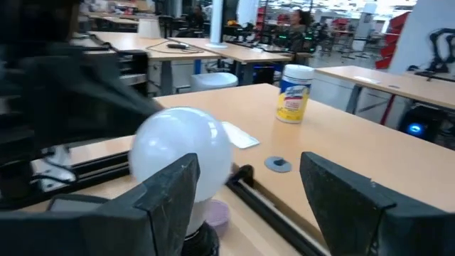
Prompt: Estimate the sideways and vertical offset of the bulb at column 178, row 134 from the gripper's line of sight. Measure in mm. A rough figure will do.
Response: left by 37 mm; up by 7 mm

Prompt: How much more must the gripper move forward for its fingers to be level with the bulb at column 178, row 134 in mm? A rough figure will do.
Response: 20 mm

